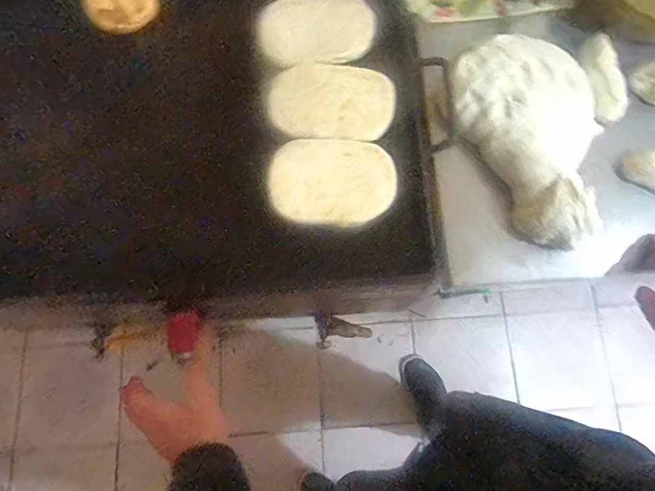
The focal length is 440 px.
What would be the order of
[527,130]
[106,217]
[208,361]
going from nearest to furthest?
[527,130] < [106,217] < [208,361]

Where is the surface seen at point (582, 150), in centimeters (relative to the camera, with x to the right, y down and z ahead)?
(37.9, -14.1, 63.8)

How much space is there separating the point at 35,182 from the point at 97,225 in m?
0.125

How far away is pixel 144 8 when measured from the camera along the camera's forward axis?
0.639 metres

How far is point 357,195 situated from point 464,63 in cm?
27.8

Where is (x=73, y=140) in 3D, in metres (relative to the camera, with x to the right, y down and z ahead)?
(-0.455, -0.188, 0.801)

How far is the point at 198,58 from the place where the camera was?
778 mm

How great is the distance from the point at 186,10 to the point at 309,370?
105.3 centimetres

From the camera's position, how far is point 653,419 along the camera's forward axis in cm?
133.5

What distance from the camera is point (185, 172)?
0.881 m

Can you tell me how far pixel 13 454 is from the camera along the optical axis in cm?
132.3

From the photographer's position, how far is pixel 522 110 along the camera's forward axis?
2.009ft

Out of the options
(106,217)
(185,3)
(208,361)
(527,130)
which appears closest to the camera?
(527,130)

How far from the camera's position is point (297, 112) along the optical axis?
57.6cm

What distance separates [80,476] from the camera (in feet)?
4.314

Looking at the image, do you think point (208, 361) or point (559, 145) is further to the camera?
point (208, 361)

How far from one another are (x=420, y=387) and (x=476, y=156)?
0.949 meters

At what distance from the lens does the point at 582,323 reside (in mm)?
1416

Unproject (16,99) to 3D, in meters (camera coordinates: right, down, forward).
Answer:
(-0.510, -0.240, 0.735)

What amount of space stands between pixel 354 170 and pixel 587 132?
0.375 m

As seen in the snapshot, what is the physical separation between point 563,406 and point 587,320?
29.3cm

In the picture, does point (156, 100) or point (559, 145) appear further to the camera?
point (156, 100)
